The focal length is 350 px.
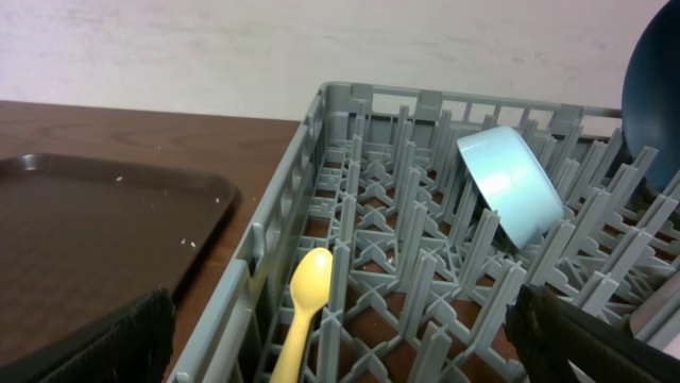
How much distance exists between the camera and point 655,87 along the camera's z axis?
0.387 meters

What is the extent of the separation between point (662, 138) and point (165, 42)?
68.1 cm

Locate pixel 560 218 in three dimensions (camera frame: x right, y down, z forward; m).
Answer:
(0.187, 0.024, 0.286)

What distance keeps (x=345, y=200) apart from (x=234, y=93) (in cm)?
40.7

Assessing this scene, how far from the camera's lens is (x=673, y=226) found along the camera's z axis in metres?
0.385

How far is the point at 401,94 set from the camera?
47.3cm

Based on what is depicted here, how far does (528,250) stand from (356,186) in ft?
0.593

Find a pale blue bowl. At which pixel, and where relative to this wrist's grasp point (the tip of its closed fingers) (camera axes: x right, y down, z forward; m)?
[510,181], offset (0.143, -0.042, 0.187)

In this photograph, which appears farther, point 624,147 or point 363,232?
point 624,147

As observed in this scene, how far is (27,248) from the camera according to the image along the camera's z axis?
315 mm

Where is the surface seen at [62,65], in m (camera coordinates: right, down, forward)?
(-0.455, -0.206, 0.565)

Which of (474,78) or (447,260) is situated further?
(474,78)

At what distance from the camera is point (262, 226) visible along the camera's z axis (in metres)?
0.214

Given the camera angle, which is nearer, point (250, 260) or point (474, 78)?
point (250, 260)

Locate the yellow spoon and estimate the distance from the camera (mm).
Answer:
[308,297], 246 mm

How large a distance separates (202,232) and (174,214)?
0.048m

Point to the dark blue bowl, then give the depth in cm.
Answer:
(653,97), 39.0 cm

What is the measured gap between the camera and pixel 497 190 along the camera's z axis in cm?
28.0

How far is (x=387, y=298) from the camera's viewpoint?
0.292 metres

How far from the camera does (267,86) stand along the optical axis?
0.576 m
